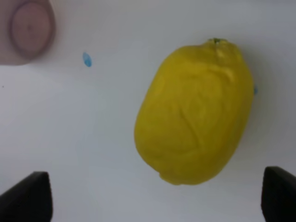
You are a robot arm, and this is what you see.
Q1. Planning a pinch grasp: is the lemon located at 194,111 narrower than the 2.7 cm finger gap?
A1. No.

Q2. Check the length of the lemon located at 194,111. Tell me briefly.
A2. Judging from the image, the lemon located at 194,111 is about 8.7 cm long.

